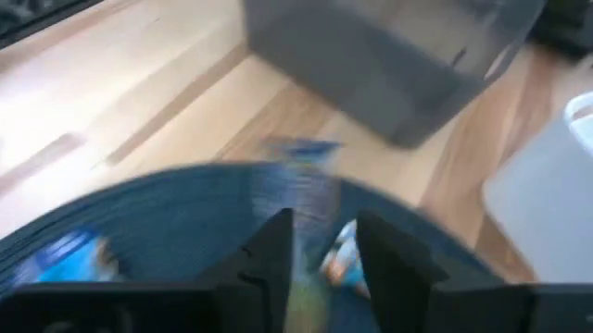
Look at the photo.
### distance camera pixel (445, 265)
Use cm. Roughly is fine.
7 cm from the camera.

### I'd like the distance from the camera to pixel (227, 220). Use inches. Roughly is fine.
Maybe 7 in.

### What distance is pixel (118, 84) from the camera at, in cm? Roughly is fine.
About 22 cm.

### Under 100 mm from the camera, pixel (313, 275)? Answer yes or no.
no

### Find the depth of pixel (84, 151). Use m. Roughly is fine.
0.19 m.

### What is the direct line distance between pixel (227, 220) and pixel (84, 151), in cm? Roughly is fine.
Estimated: 10 cm.

